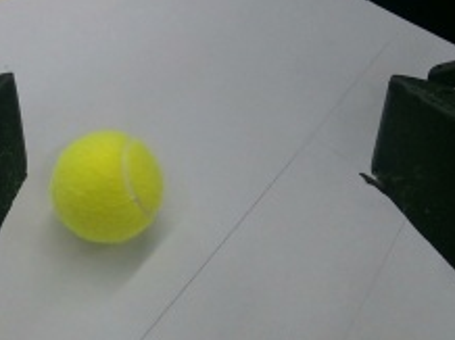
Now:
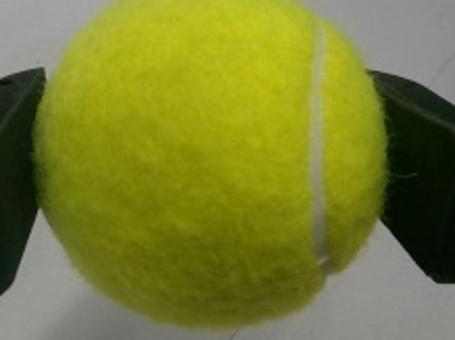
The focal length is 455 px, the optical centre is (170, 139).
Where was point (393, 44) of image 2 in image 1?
[291, 107]
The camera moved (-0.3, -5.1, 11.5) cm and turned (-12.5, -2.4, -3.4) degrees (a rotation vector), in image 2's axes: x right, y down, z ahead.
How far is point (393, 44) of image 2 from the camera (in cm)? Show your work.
Same point in image 1: (291, 107)
Lens distortion: small
Without the rotation = (291, 107) rotated by (12.5, 2.4, 3.4) degrees = (322, 11)
Shift in x = 322 - 393 = -71 px
Pixels from centre = 322 - 170 = 152 px
Depth = (focal length * move right - pixels from centre * move ahead) / shift = (455 * (-0.3) - 152 * 11.5) / (-71) = (-136.5 - 1748) / (-71) = -1884.5 / (-71) = 26.5 cm
